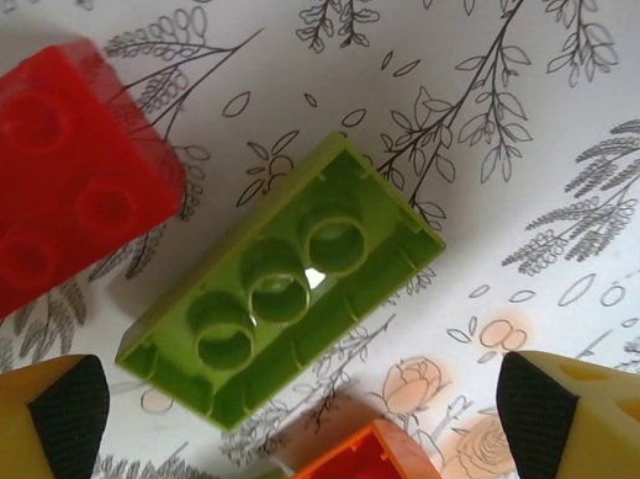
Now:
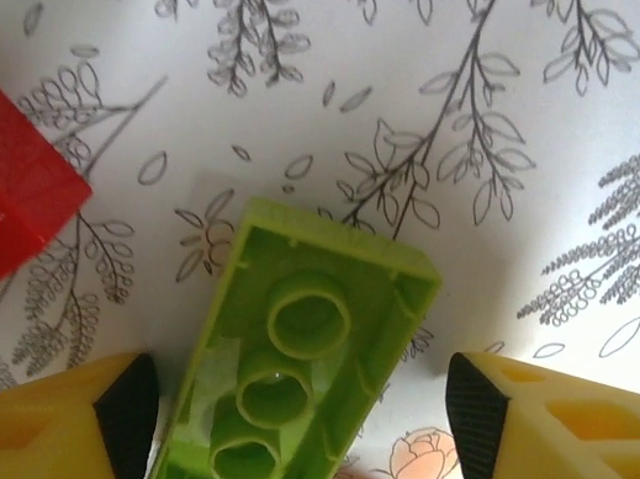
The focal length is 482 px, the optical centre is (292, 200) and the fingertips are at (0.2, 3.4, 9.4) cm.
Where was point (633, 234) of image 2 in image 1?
[595, 204]
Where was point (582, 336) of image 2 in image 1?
[548, 286]
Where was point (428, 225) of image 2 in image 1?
[445, 179]
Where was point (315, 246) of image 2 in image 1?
[374, 181]
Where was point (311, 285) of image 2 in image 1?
[349, 215]
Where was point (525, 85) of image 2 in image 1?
[533, 74]
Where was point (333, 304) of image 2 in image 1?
[361, 236]
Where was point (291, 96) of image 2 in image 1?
[358, 58]
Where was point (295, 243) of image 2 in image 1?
[366, 174]
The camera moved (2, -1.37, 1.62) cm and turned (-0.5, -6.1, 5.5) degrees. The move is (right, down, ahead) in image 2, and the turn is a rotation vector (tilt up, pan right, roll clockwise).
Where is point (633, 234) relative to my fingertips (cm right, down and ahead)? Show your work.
In image 1: (595, 204)
Lens distortion: small
With the camera's turn undone = (595, 204) rotated by (0.5, 6.1, -5.5) degrees = (671, 166)
Parallax in y = 166 - 234 = -68 px
Pixels from centre = 166 - 200 = -34 px
Depth = (focal length · move down - pixels from centre · move ahead) / parallax = (482 · (-1.37) - (-34) · 1.62) / (-68) = (-660.34 - (-55.08)) / (-68) = -605.26 / (-68) = 8.9 cm
Right of the camera = (x - centre x) · depth / focal length = (633 - 292) · 8.9 / 482 = 6.3 cm
Down from the camera = (y - centre y) · depth / focal length = (234 - 200) · 8.9 / 482 = 0.6 cm
Offset = (right, down, depth) - fingertips = (6.3, 0.6, 8.9) - (0.2, 3.4, 9.4) = (6.1, -2.8, -0.5) cm
Between the fingers? no
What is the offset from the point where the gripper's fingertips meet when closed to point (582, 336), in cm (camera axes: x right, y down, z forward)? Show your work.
In image 1: (548, 286)
Lens distortion: small
With the camera's turn undone = (548, 286) rotated by (0.5, 6.1, -5.5) degrees = (625, 258)
Parallax in y = 258 - 336 = -78 px
Pixels from centre = 258 - 200 = 58 px
Depth = (focal length · move down - pixels from centre · move ahead) / parallax = (482 · (-1.37) - 58 · 1.62) / (-78) = (-660.34 - 93.96) / (-78) = -754.3 / (-78) = 9.7 cm
Right of the camera = (x - centre x) · depth / focal length = (582 - 292) · 9.7 / 482 = 5.8 cm
Down from the camera = (y - centre y) · depth / focal length = (336 - 200) · 9.7 / 482 = 2.7 cm
Offset = (right, down, depth) - fingertips = (5.8, 2.7, 9.7) - (0.2, 3.4, 9.4) = (5.6, -0.7, 0.3) cm
Between the fingers? no
